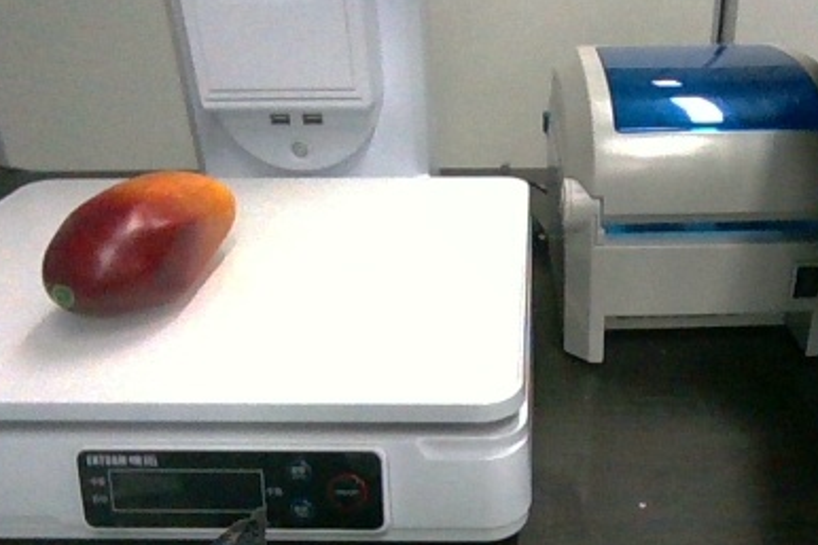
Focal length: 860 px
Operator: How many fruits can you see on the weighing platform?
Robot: There is one fruit on the platform.
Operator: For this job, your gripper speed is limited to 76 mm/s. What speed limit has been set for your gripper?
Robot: 76 mm/s.
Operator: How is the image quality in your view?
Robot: Slightly grainy and soft, with an overexposed white platform.
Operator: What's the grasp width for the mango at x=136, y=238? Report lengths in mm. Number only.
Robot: 95
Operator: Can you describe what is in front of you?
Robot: A red and orange mango rests on the left side of a white digital scale with a black control panel. To the right, a pale machine with a shiny blue cover stands on a dark surface. A light-coloured wall is behind them.
